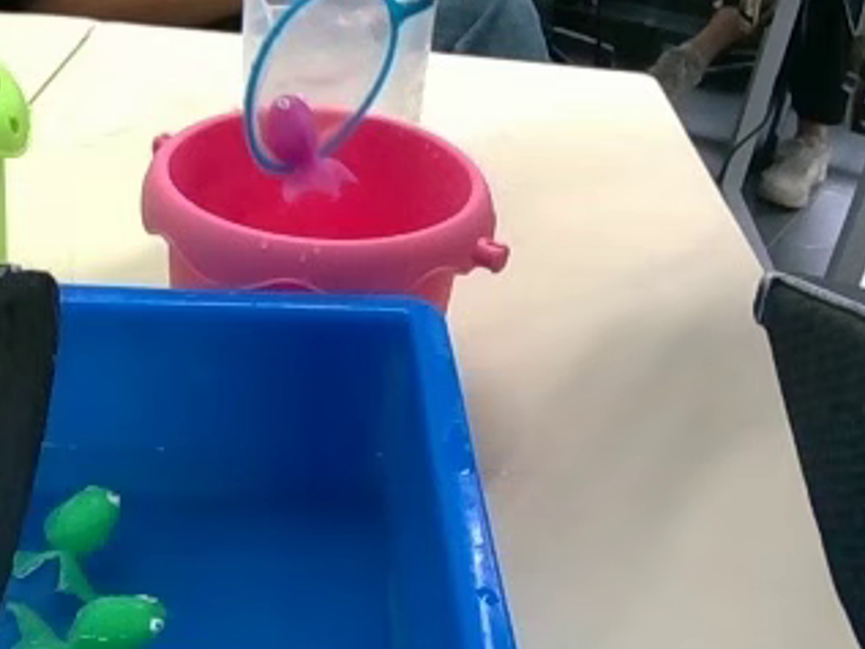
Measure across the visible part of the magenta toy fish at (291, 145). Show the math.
Actual size ≈ 3.7 cm
Edge pixels: (268, 109), (325, 195)
Size in pixels = √((325 - 268)² + (195 - 109)²) = 103 px
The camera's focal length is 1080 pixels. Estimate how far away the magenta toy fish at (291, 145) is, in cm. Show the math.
Depth = focal length · actual size / size in pixels = 1080 · 3.7 / 103 = 38.8 cm
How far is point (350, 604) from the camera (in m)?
0.286
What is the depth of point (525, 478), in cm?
36.4
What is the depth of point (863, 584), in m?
0.082
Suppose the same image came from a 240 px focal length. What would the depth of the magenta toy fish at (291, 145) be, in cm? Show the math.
Depth = focal length · actual size / size in pixels = 240 · 3.7 / 103 = 8.6 cm
